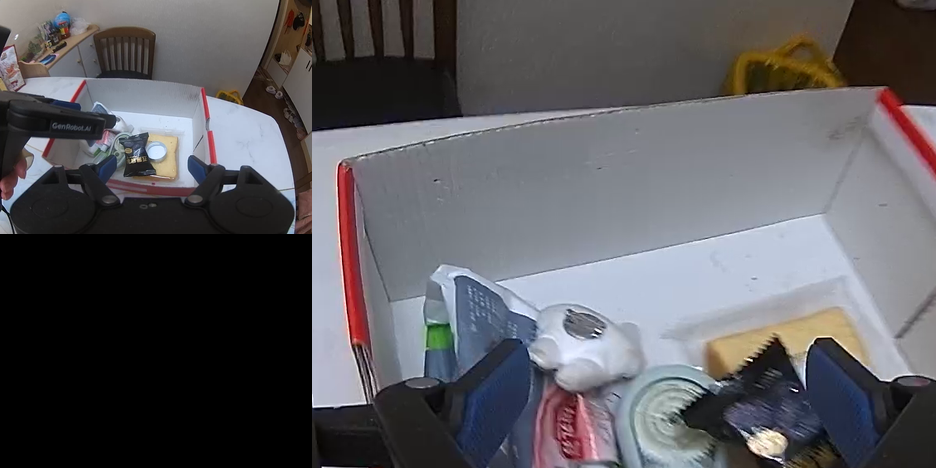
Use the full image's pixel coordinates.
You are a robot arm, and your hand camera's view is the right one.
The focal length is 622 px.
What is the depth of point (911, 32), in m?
2.242
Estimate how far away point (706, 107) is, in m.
0.292
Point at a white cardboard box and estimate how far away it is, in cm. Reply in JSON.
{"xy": [353, 263], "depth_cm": 20.7}
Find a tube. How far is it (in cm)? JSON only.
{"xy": [568, 421], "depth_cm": 24.9}
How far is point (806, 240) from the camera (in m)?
0.387
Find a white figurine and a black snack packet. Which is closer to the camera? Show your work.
White figurine: at (585, 347), depth ≈ 26.3 cm
Black snack packet: at (776, 413), depth ≈ 23.5 cm
Depths: 23.5 < 26.3
Answer: black snack packet
